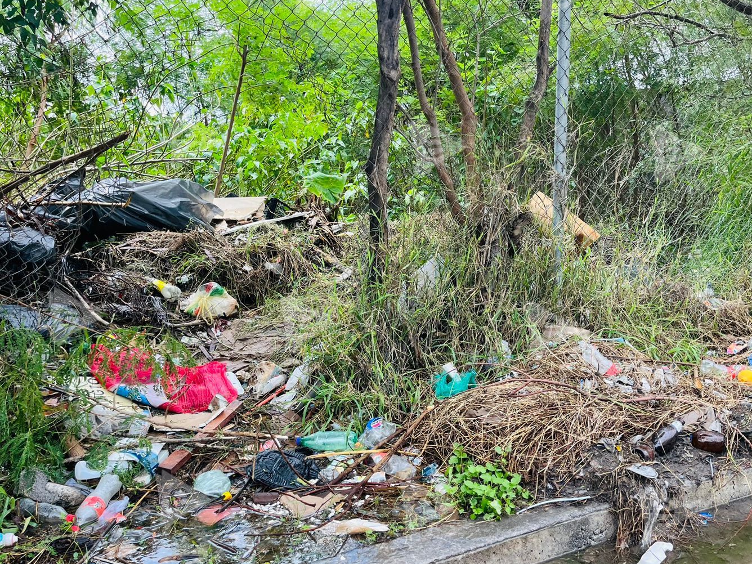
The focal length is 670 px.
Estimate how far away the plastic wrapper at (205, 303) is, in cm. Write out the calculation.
Endpoints: (180, 303), (237, 303)
True size ≈ 34.0 cm
Apparent size = 237 - 180 = 57 px
Depth = focal length · true size / apparent size = 670 · 34.0 / 57 = 399.6 cm
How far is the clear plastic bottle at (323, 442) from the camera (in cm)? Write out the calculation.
Endpoints: (296, 442), (356, 440)
True size ≈ 22.9 cm
Apparent size = √((356 - 296)² + (442 - 440)²) = 60 px
Depth = focal length · true size / apparent size = 670 · 22.9 / 60 = 255.7 cm
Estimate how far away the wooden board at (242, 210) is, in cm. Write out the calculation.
Endpoints: (213, 202), (265, 201)
True size ≈ 38.0 cm
Apparent size = √((265 - 213)² + (202 - 201)²) = 52 px
Depth = focal length · true size / apparent size = 670 · 38.0 / 52 = 489.6 cm
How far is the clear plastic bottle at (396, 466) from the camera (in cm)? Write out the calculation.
Endpoints: (370, 458), (416, 471)
True size ≈ 17.1 cm
Apparent size = √((416 - 370)² + (471 - 458)²) = 48 px
Depth = focal length · true size / apparent size = 670 · 17.1 / 48 = 238.7 cm
